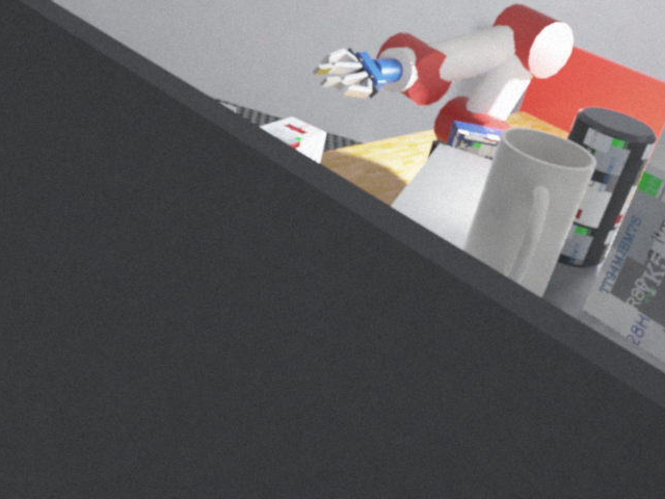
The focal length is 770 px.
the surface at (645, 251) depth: 539 millimetres
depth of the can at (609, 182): 604 millimetres
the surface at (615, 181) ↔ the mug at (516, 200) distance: 116 millimetres
